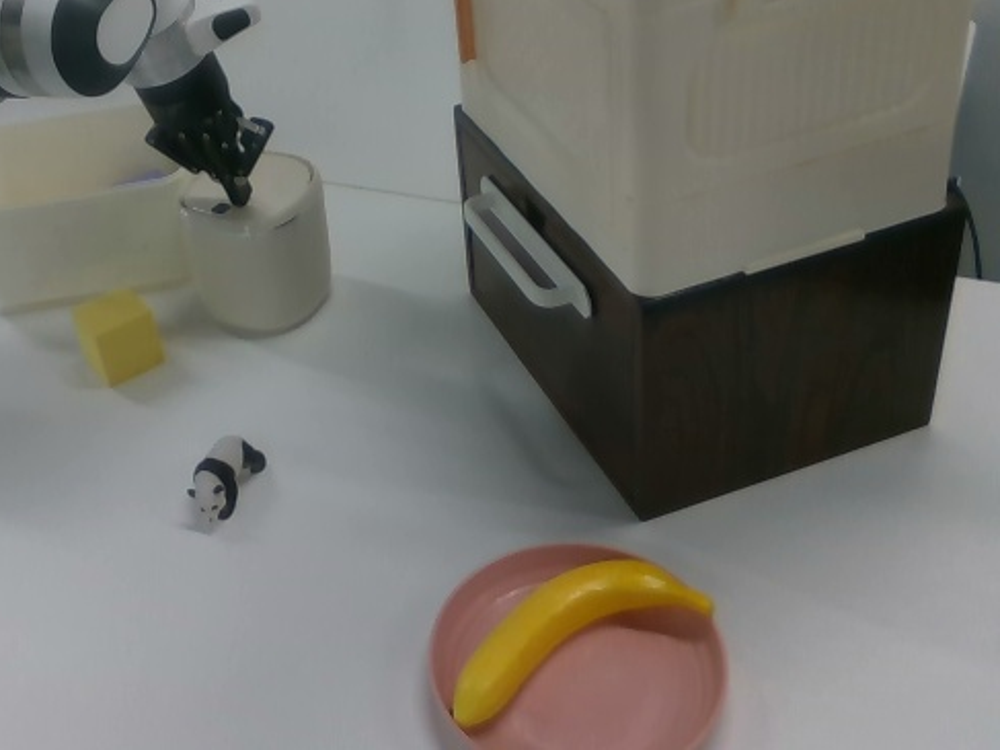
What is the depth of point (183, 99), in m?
1.036
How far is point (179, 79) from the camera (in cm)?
103.2
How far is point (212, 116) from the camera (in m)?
1.072
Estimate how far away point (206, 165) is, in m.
1.133
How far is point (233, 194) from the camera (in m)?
1.158
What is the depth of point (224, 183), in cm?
114.8
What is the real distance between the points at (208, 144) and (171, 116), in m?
0.056
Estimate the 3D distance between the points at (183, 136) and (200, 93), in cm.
6.7
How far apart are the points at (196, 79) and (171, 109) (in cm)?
3.5
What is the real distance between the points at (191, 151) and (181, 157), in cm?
2.6
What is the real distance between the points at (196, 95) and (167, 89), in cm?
2.5
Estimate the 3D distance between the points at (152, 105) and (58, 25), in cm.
18.3
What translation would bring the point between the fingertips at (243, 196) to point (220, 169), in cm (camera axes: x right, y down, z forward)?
-1.7, -2.2, -4.5
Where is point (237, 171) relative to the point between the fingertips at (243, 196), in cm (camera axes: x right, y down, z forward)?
-0.1, -2.0, -5.1
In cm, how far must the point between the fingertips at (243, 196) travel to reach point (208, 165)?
5.8
